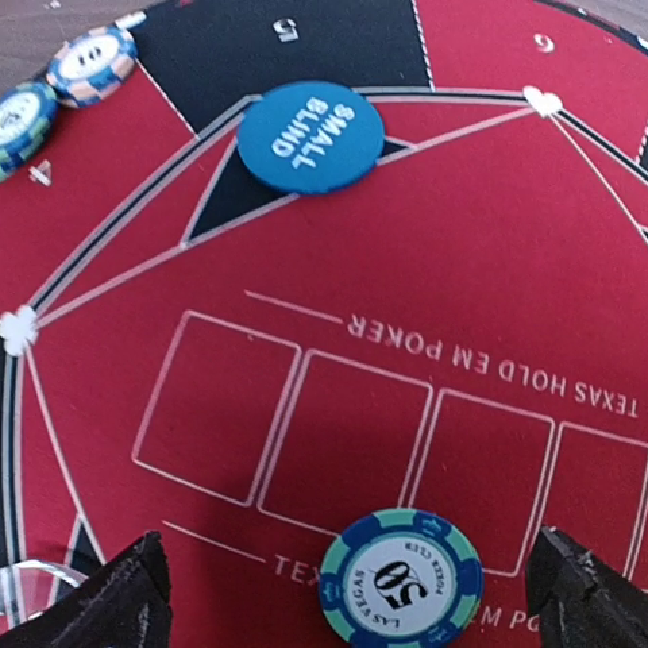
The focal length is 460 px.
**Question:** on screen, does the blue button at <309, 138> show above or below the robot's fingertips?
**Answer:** Above.

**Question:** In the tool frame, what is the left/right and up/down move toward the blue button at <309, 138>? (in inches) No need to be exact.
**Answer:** Left by 1in and up by 3in.

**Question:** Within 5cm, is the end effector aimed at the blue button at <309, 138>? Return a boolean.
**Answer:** false

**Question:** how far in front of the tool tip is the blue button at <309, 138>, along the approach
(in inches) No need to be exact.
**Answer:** Roughly 4in.

